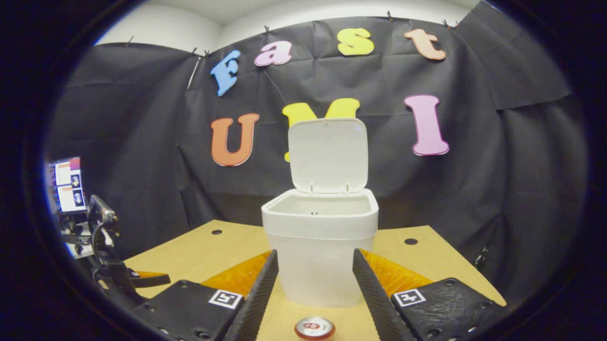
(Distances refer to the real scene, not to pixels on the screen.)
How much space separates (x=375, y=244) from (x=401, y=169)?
365 mm

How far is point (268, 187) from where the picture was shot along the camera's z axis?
0.873 metres

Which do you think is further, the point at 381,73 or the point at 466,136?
the point at 381,73

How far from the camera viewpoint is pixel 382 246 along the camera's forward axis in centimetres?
58.1

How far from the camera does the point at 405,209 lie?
0.693 meters

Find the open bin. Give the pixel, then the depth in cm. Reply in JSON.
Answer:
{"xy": [320, 246], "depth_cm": 26.8}

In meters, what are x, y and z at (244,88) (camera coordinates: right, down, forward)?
(-0.349, -0.533, 0.904)

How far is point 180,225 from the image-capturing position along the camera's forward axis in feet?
2.971

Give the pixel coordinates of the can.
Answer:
(315, 331)

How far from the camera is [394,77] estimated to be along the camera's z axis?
0.660 meters

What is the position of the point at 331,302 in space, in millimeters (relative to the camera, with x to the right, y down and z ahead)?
(55, 333, 294)

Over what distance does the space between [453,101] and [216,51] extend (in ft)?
5.085

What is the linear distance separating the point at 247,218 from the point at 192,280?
0.553m

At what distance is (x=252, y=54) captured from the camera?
88.4 centimetres

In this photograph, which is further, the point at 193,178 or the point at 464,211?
the point at 193,178

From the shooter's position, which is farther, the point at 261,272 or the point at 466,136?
the point at 466,136

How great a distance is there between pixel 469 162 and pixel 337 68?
2.662ft

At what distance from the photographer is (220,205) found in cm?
95.6

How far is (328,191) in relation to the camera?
1.520ft
